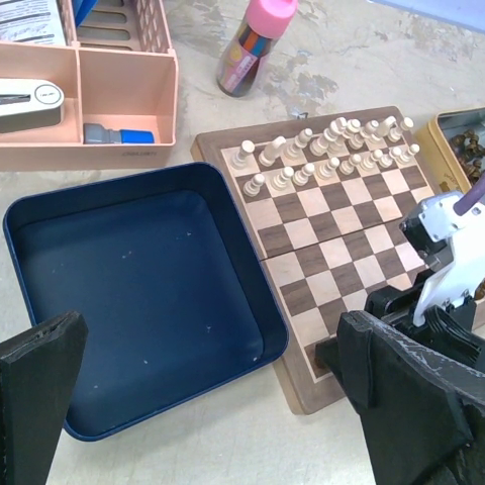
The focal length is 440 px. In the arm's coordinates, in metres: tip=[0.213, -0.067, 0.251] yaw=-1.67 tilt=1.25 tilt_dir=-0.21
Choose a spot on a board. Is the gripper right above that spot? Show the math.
Board: at (332, 248)
Spot straight below the gripper: (129, 385)
Gap right in the picture ≈ 0.187 m
Gap up in the picture ≈ 0.139 m
Picture right, in the arm's axes = (cos(yaw), sin(yaw)) = (cos(-1.67), sin(-1.67)) = (-0.099, -0.995)
Picture up, in the arm's axes = (-sin(yaw), cos(yaw)) = (0.995, -0.099)
Move = gap right * picture right + gap up * picture up = 0.187 * (-0.099, -0.995) + 0.139 * (0.995, -0.099) = (0.120, -0.200) m
New position = tip + move = (0.213, -0.067) + (0.120, -0.200) = (0.333, -0.267) m
Distance to move = sqrt(0.120^2 + (-0.200)^2) = 0.233 m
Lined up (within 0.02 m)? 0.233 >= 0.02, so no
